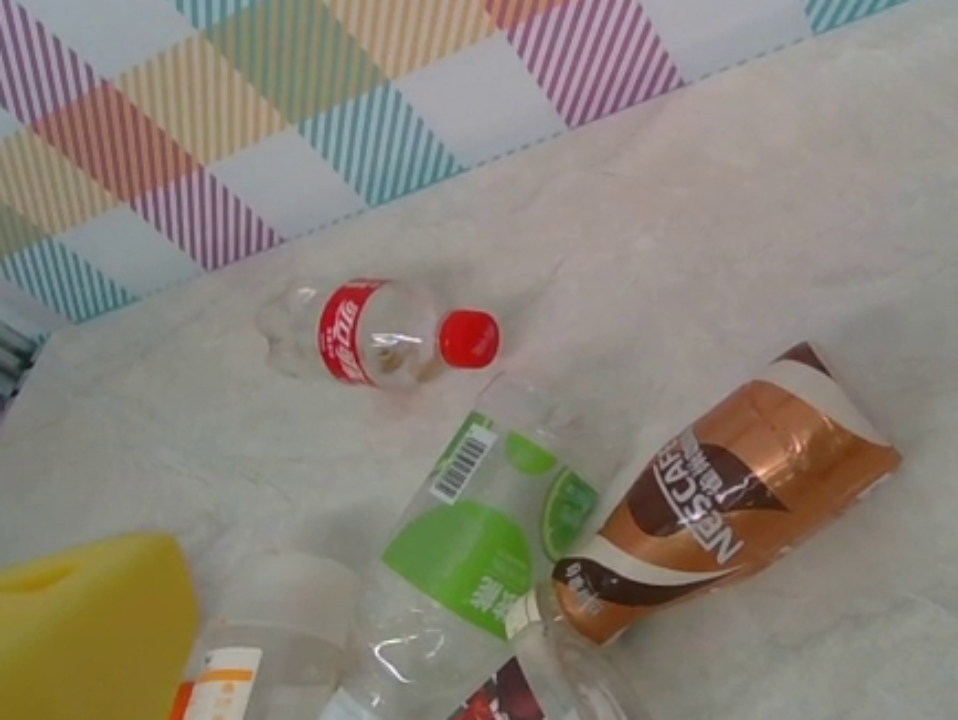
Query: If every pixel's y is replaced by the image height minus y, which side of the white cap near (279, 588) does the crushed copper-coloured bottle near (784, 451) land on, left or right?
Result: Right
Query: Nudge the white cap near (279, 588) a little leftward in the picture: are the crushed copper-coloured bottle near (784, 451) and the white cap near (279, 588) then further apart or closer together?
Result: Further apart
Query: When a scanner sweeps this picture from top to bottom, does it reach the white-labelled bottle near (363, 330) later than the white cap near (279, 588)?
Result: No
